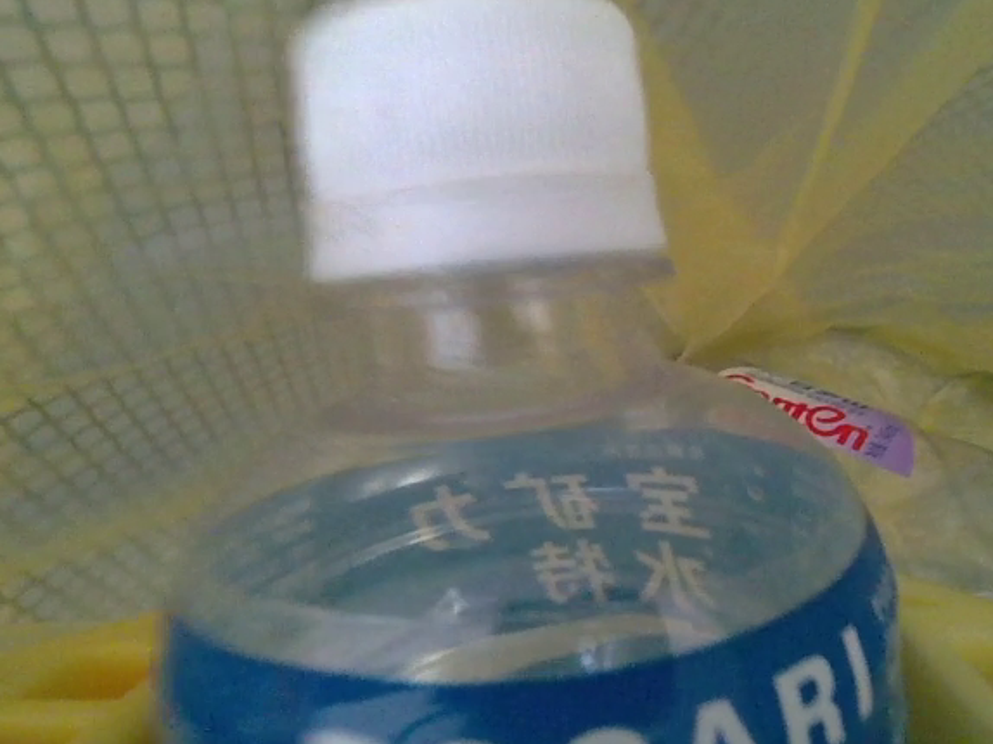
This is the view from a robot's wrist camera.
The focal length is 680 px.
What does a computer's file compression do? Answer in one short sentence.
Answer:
It makes files take up less storage space.
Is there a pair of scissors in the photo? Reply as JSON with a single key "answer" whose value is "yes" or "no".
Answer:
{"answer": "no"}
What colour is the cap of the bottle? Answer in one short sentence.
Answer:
The cap is white.
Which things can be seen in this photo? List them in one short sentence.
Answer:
There is a capped clear plastic bottle with a label, a see-through yellow sheet, a mesh-like grid and a small printed label with red lettering.
If the gripper were to line up with the yellow liner at (969, 135), would it shift left or right? Format: JSON
Answer:
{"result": "right"}
